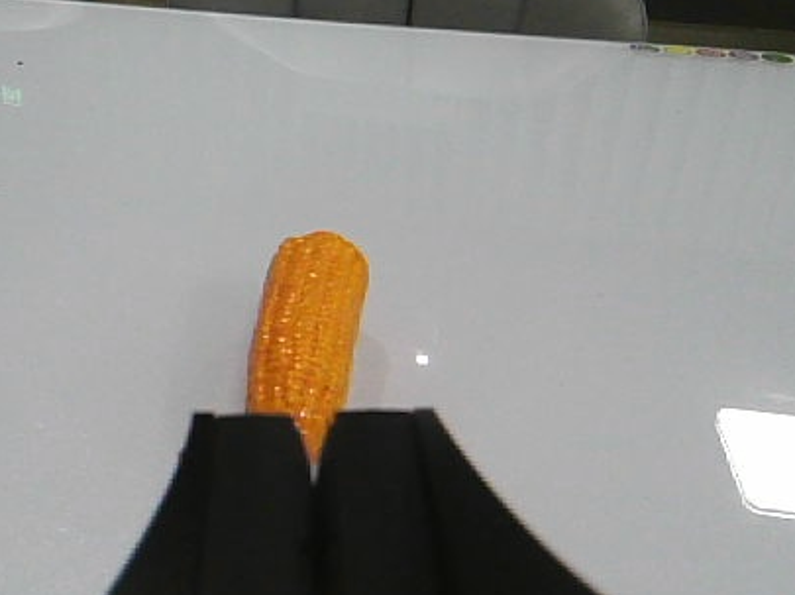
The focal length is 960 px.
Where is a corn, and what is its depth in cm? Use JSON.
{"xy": [307, 323], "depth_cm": 38.2}
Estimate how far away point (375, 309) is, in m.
0.47
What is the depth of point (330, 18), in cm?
104.0
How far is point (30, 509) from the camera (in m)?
0.34
